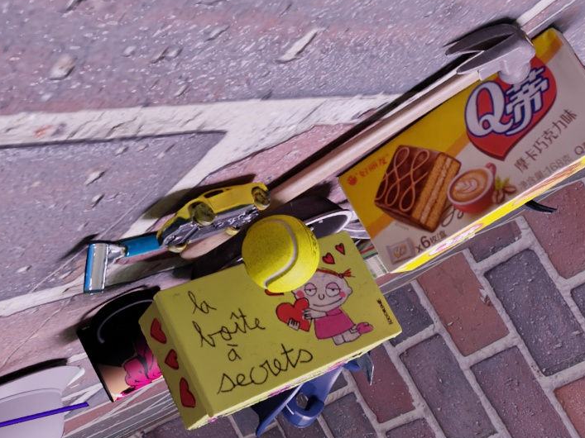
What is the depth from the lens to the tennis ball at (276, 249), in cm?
64.5
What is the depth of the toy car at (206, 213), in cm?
57.0
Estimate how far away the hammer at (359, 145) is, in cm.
62.5
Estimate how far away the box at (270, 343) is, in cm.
71.4
